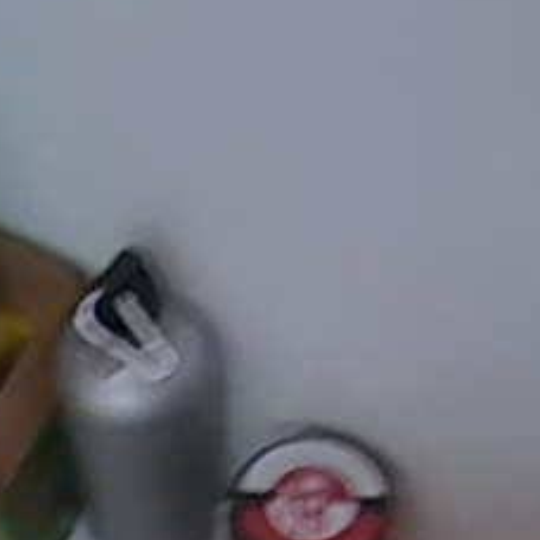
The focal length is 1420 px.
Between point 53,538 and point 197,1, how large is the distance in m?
0.39

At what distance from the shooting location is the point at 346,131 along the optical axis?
0.95 m

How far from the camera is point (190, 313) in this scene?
26.07 inches

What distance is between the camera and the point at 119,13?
3.260ft

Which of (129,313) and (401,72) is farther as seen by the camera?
(401,72)

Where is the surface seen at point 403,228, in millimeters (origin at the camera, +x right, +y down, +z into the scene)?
(91, -28, 981)

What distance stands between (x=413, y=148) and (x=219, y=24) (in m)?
0.15

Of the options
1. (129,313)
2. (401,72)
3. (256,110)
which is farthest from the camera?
(256,110)

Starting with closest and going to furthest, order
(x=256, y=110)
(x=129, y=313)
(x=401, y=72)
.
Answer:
(x=129, y=313)
(x=401, y=72)
(x=256, y=110)

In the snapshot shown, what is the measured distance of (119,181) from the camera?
1.10 metres

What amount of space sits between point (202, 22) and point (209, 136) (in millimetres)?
95

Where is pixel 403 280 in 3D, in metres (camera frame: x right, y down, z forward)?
(0.095, 0.008, 1.011)

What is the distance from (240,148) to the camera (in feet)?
3.34

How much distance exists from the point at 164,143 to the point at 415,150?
0.21 meters

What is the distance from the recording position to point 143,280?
61.0 centimetres

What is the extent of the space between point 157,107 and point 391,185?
0.19 m

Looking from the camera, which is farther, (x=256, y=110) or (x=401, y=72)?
(x=256, y=110)

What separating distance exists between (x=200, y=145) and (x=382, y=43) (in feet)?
0.68

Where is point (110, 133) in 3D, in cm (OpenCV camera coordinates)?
(-12.1, -10.2, 107.8)

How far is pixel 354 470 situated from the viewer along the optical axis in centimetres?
65.9

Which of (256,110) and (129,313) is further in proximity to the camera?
(256,110)

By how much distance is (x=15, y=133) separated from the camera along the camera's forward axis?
1.11m

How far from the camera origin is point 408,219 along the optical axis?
969 mm
